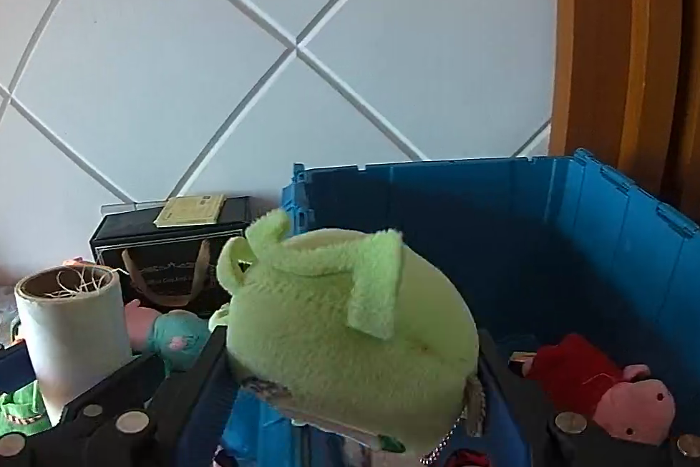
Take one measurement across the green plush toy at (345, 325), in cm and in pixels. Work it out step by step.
Real span ≈ 4.8 cm
Opposite edges: (313, 424), (375, 233)
Apparent span = √((375 - 313)² + (424 - 233)²) = 201 px
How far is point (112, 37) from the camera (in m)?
0.64
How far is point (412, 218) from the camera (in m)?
0.56
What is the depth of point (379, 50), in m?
0.68
